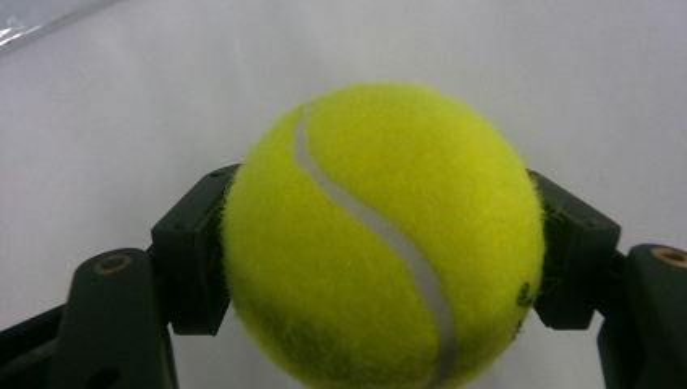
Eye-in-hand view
(1) At what distance from the camera does the surface at (410, 21) appear?
Solution: Its depth is about 127mm.
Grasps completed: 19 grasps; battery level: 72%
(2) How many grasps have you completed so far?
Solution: I have completed 19 grasps so far.
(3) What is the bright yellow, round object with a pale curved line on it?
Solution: A tennis ball
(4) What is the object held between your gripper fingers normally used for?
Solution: It is normally hit back and forth with rackets in a game of tennis.
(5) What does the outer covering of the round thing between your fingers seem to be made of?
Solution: Fuzzy felt
